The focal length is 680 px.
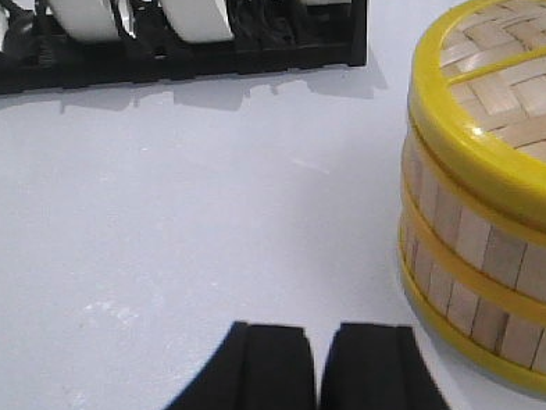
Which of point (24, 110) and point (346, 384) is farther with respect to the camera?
point (24, 110)

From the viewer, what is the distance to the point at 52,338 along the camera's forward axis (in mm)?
419

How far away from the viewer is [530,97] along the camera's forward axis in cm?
31.6

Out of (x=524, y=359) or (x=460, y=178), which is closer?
(x=460, y=178)

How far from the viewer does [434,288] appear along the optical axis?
38.9 centimetres

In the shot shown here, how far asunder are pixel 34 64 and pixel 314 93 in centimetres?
25.5

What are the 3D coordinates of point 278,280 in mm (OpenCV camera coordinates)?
(4, 49, 445)

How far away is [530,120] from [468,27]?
0.090m

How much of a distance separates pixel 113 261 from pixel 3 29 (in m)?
0.315

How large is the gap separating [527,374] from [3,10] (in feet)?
1.896

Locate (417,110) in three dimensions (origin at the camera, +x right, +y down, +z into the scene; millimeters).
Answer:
(74, -48, 345)

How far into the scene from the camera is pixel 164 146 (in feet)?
1.851

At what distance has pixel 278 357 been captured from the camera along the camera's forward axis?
101 millimetres

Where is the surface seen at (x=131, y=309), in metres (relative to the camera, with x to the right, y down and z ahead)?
(-0.088, 0.065, 0.434)

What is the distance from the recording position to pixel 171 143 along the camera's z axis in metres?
0.566

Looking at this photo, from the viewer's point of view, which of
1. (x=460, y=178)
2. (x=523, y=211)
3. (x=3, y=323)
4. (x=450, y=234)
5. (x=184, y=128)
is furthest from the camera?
(x=184, y=128)

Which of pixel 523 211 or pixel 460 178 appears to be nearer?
pixel 523 211

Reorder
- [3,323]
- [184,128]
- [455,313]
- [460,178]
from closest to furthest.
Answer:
[460,178] < [455,313] < [3,323] < [184,128]

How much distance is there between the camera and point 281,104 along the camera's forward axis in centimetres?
60.2

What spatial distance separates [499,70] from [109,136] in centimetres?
34.7

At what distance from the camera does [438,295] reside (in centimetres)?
38.7

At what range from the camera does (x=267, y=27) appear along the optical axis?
0.661 m

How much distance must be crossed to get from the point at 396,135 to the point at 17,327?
319 millimetres
